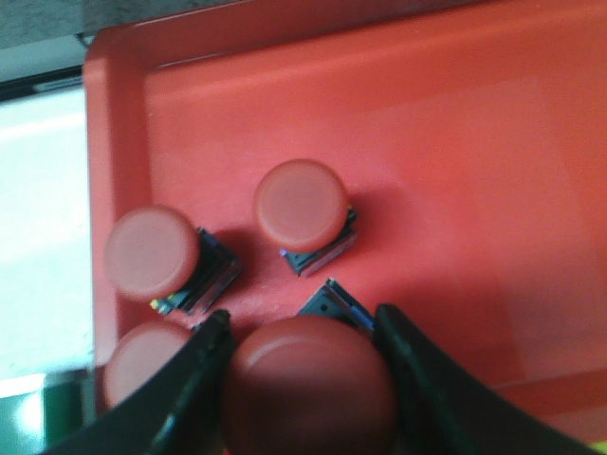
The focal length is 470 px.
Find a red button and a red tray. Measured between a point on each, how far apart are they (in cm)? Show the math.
Red button: pixel (300, 196), depth ≈ 18.5 cm
Red tray: pixel (456, 118), depth ≈ 26.8 cm
Gap across the image ≈ 10.1 cm
Depth gap = 26.8 − 18.5 = 8.3 cm
Straight-line distance = √(gap across the image² + depth gap²) = √(10.1² + 8.3²) = 13.1 cm
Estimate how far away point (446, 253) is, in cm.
24.9
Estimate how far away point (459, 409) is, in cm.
7.1
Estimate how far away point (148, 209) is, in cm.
19.0
